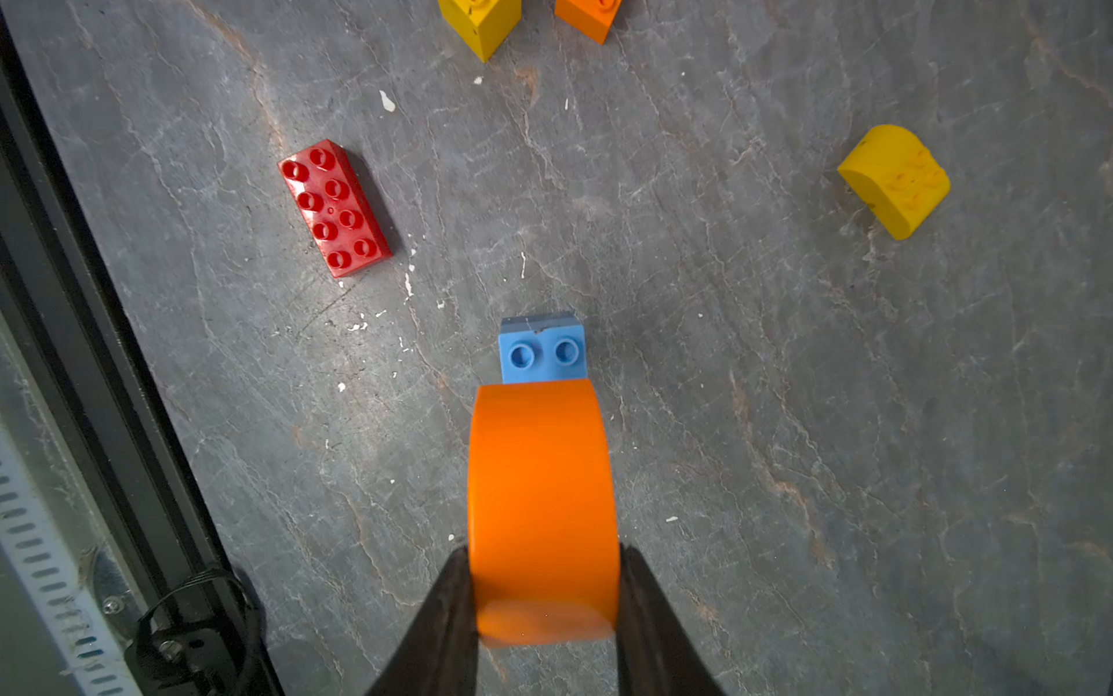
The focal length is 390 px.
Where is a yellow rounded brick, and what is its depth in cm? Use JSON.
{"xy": [890, 170], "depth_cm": 23.2}
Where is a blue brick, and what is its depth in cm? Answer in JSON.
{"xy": [542, 354], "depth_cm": 14.3}
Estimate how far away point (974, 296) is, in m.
0.27
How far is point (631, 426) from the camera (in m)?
0.28
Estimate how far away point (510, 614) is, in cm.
8.5
